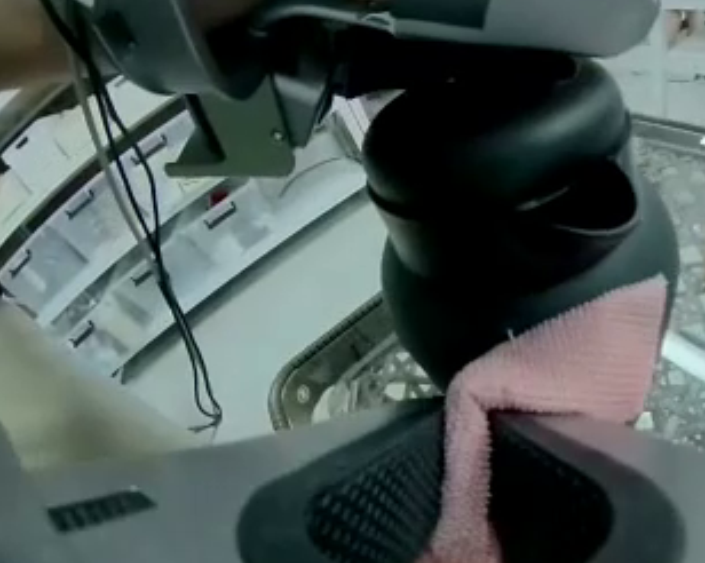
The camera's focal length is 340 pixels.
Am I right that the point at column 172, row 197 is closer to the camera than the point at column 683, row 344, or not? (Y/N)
N.
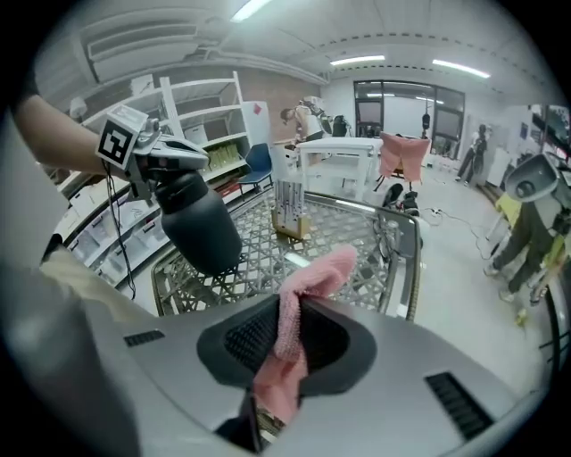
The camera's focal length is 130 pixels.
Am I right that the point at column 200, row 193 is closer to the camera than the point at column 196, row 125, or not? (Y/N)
Y.
